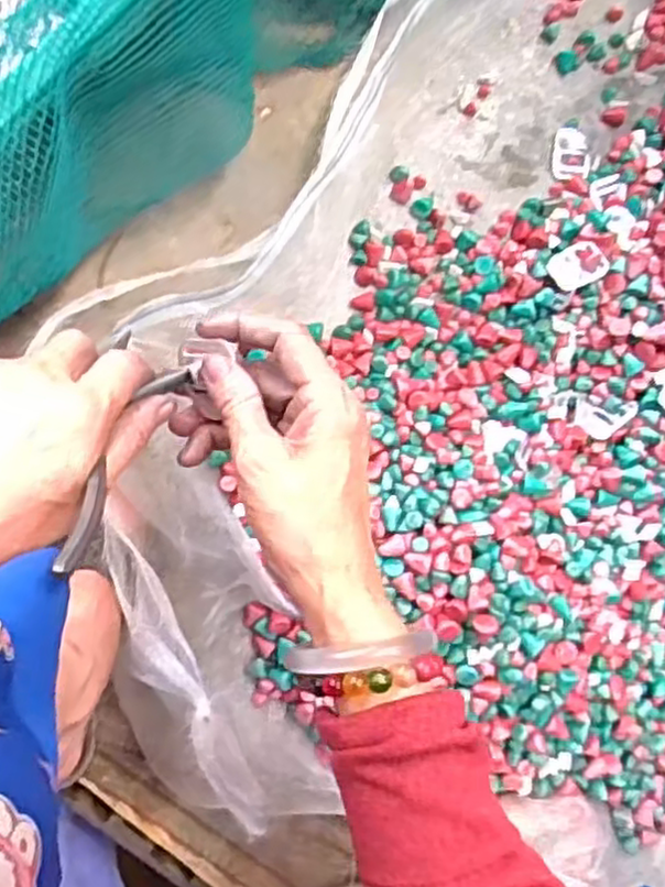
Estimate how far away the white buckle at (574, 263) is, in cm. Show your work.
Endpoints: (550, 279), (604, 252)
Actual span ~ 4.3 cm
Apparent span = sqrt((604 - 550)**2 + (279 - 252)**2) = 60 px
Focal length ~ 800 px
Depth = focal length * actual span / apparent span = 800 * 4.3 / 60 = 57.3 cm
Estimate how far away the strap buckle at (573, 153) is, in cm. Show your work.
Endpoints: (569, 126), (569, 179)
Actual span ~ 4.0 cm
Apparent span = 179 - 126 = 53 px
Depth = focal length * actual span / apparent span = 800 * 4.0 / 53 = 60.4 cm
